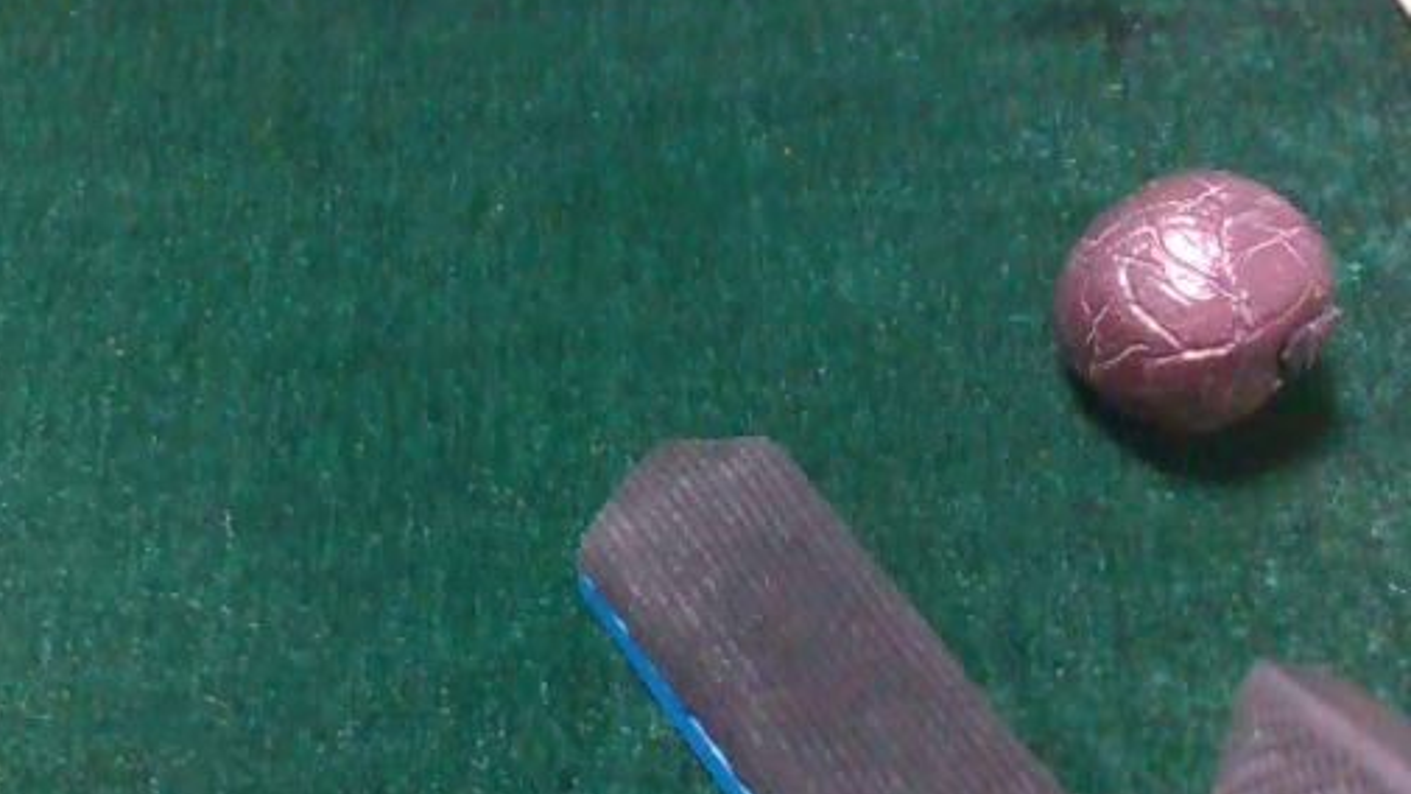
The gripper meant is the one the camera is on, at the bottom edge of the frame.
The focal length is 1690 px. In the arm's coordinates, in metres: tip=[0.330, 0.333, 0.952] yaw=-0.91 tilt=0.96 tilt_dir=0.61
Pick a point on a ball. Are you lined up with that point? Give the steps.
Ball: pixel (1197, 297)
Where the gripper would land if lowered straight down: below the image
Gap right in the image ≈ 0.158 m
Gap up in the image ≈ 0.172 m
Image right, in the arm's axes = (cos(yaw), sin(yaw)) = (cos(-0.91), sin(-0.91)) = (0.614, -0.790)
Image up, in the arm's axes = (-sin(yaw), cos(yaw)) = (0.790, 0.614)
Move = gap right × image right + gap up × image up = 0.158 × (0.614, -0.790) + 0.172 × (0.790, 0.614) = (0.233, -0.019) m
New position = tip + move = (0.330, 0.333) + (0.233, -0.019) = (0.563, 0.314) m
Length of the move = √(0.233² + (-0.019)²) = 0.234 m
Lined up (within 0.02 m)? 0.234 ≥ 0.02, so no
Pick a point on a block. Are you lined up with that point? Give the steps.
Block: pixel (822, 705)
Where the gripper would land if lowered straight down: below the image
Gap right in the image ≈ 0.069 m
Gap up in the image ≈ 0.084 m
Image right, in the arm's axes = (cos(yaw), sin(yaw)) = (cos(-0.91), sin(-0.91)) = (0.614, -0.790)
Image up, in the arm's axes = (-sin(yaw), cos(yaw)) = (0.790, 0.614)
Move = gap right × image right + gap up × image up = 0.069 × (0.614, -0.790) + 0.084 × (0.790, 0.614) = (0.109, -0.003) m
New position = tip + move = (0.330, 0.333) + (0.109, -0.003) = (0.439, 0.330) m
Length of the move = √(0.109² + (-0.003)²) = 0.109 m
Lined up (within 0.02 m)? 0.109 ≥ 0.02, so no
